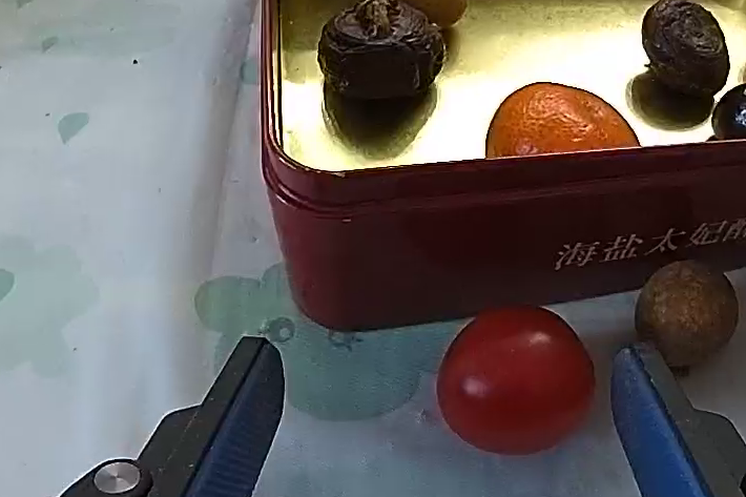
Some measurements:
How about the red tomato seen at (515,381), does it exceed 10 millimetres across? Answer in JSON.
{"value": true}
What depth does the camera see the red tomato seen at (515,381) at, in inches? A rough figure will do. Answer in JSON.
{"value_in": 5}
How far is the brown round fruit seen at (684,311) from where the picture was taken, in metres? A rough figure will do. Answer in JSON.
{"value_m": 0.14}
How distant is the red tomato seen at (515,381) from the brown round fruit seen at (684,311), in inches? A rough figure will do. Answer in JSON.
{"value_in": 2}
